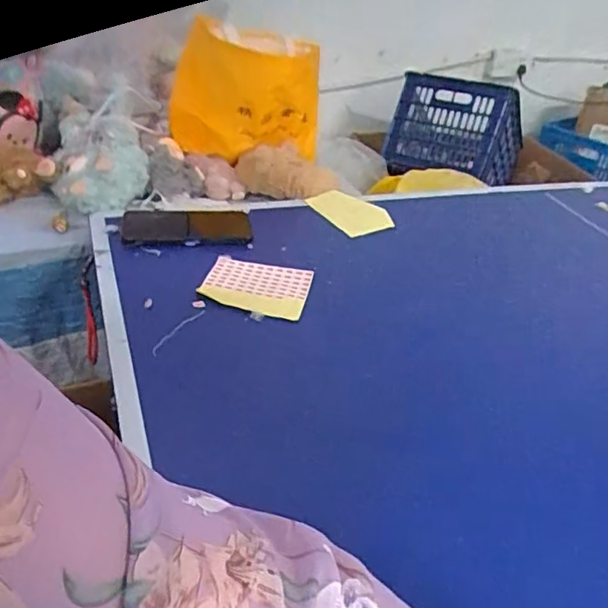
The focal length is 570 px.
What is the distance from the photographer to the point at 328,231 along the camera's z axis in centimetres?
78.7

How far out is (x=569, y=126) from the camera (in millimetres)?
2119

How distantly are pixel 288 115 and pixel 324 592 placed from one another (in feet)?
2.333

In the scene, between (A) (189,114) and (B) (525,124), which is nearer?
(A) (189,114)

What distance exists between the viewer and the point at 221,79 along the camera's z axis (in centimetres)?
79.1

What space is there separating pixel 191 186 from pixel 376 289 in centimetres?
34.2

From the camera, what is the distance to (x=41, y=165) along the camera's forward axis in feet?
2.655

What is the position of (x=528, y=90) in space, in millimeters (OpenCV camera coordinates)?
(780, -744, 1993)

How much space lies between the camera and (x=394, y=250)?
2.455 feet

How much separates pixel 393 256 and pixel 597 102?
176.4 cm

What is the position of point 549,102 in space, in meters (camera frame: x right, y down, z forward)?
(0.888, -0.730, 2.069)

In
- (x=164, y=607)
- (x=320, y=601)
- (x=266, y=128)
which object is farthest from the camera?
(x=266, y=128)

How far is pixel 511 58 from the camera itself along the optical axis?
5.947ft

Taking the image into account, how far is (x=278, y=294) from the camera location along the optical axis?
2.118 feet

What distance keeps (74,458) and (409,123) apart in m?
1.605

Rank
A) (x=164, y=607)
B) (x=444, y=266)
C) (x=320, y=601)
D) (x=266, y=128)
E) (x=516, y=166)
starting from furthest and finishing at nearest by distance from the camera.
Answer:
(x=516, y=166) → (x=266, y=128) → (x=444, y=266) → (x=320, y=601) → (x=164, y=607)

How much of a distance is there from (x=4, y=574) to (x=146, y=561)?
0.053 metres

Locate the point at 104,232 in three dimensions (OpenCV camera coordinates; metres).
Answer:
(-0.247, -0.089, 0.708)

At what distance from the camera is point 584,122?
83.30 inches

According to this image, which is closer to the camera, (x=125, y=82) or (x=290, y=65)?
(x=290, y=65)

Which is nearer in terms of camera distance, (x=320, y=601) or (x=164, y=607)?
(x=164, y=607)

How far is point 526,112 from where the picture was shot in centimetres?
209.2

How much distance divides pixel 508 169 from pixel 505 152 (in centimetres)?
7.2
